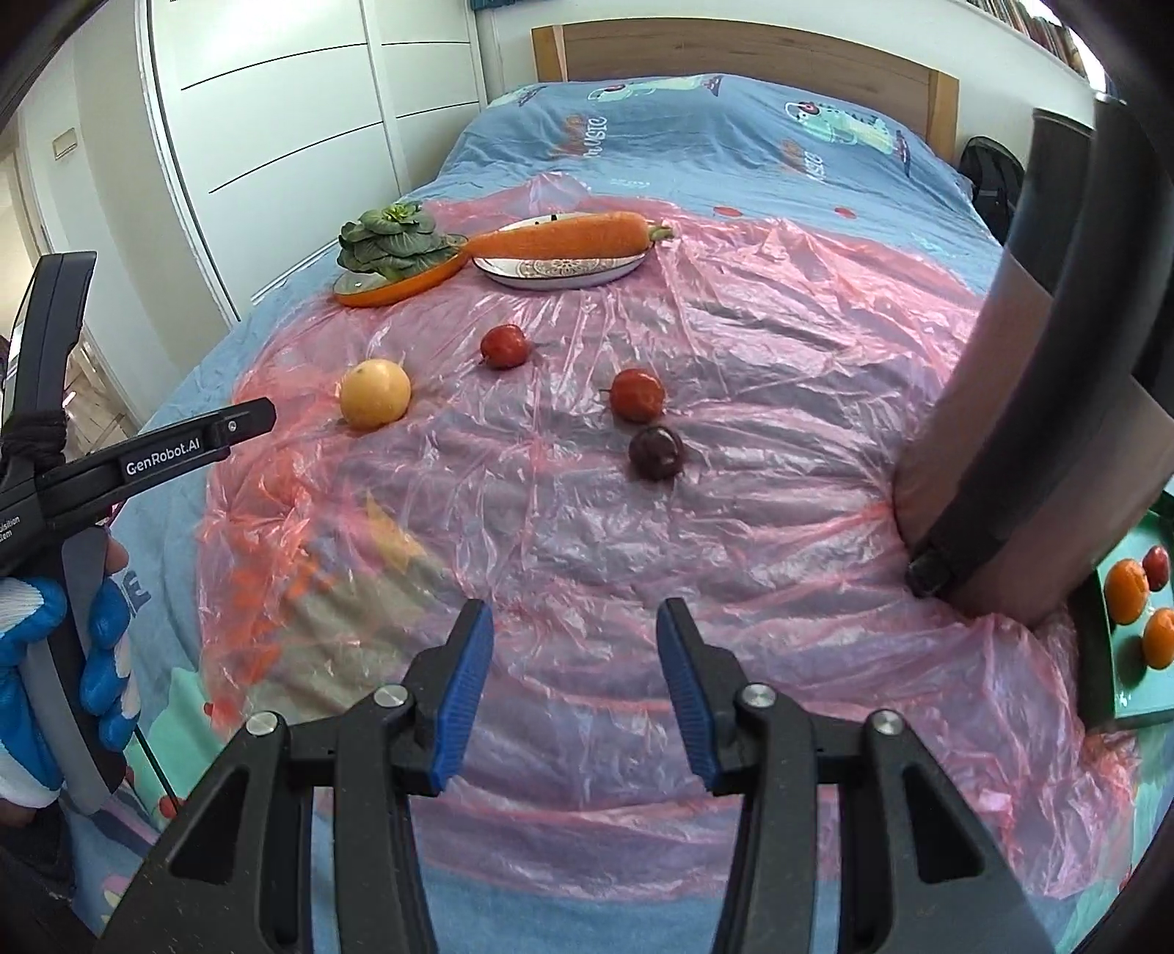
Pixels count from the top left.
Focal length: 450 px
- If the yellow round fruit at (x=375, y=393) were pushed toward the right edge of the photo, would it get horizontally farther from the dark plum?
(A) no
(B) yes
- A
- From the camera's angle, does the yellow round fruit at (x=375, y=393) head right if it's pushed away from the dark plum?
(A) no
(B) yes
- A
